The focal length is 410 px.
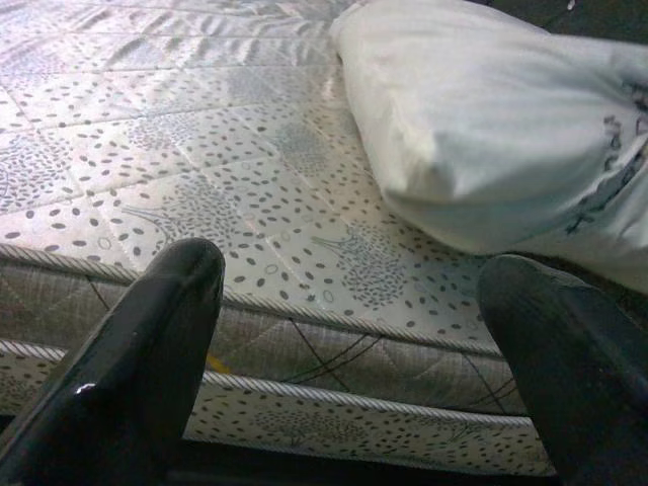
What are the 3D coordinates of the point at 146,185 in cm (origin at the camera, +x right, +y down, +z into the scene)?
(-16.3, -5.1, 36.2)

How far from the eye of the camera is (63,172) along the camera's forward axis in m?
0.346

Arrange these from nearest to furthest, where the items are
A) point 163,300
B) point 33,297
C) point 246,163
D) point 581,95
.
point 163,300, point 33,297, point 581,95, point 246,163

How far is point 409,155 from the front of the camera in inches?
11.91

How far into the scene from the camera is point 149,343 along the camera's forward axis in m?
0.062

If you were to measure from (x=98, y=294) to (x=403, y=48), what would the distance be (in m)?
0.358

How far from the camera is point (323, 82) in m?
0.644

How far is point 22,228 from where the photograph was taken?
29.6cm

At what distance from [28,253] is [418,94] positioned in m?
0.316

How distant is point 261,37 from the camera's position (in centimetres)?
70.4

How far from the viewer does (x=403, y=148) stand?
313mm

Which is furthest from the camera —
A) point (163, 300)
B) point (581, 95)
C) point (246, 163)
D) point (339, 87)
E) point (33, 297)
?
point (339, 87)

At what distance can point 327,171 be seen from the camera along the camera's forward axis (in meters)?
0.467

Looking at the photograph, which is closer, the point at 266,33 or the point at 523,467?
the point at 523,467

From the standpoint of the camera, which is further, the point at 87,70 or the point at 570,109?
the point at 87,70

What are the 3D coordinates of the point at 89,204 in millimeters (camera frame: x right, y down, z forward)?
(-195, -32, 330)

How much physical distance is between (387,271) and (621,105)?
235mm

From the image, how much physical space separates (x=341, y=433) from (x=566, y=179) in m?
0.296

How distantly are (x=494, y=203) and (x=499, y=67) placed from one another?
0.472 ft

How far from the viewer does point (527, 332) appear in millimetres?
83

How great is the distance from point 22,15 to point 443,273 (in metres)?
0.602

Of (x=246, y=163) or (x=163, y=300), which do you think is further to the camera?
(x=246, y=163)

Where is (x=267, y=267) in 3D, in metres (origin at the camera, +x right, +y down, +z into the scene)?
(-0.052, 0.020, 0.337)
